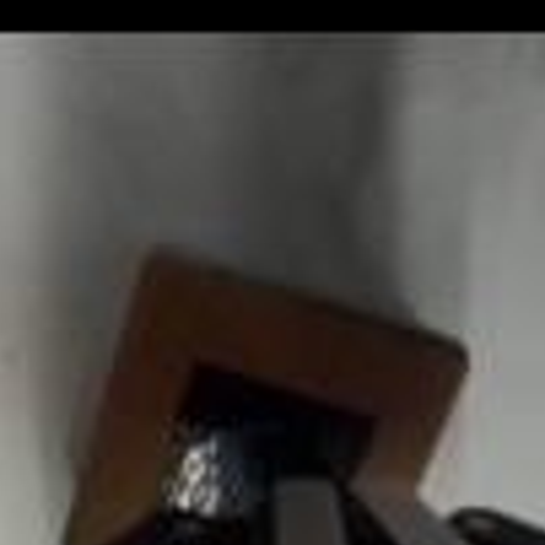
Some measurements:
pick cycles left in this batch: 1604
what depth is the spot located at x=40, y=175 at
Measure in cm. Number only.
19.4
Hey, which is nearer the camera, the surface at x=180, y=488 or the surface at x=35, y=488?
surface at x=180, y=488
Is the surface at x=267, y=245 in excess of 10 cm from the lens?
Yes.
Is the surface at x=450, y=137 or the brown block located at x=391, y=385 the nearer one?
brown block located at x=391, y=385
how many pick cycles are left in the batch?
1604 pick cycles
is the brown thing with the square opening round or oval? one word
Neither
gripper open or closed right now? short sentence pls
I can't tell for sure, since the fingertips are dark and blurry.
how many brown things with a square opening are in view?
just one
